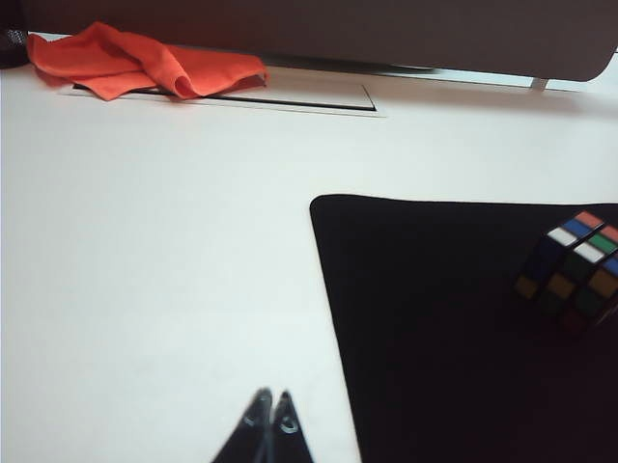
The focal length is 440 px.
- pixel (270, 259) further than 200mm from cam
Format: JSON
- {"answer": true}
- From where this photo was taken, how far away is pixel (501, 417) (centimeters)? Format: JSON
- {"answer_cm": 25}
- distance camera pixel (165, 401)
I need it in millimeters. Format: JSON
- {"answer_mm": 237}
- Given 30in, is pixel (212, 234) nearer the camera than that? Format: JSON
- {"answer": true}
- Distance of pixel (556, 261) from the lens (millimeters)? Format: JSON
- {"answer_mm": 303}
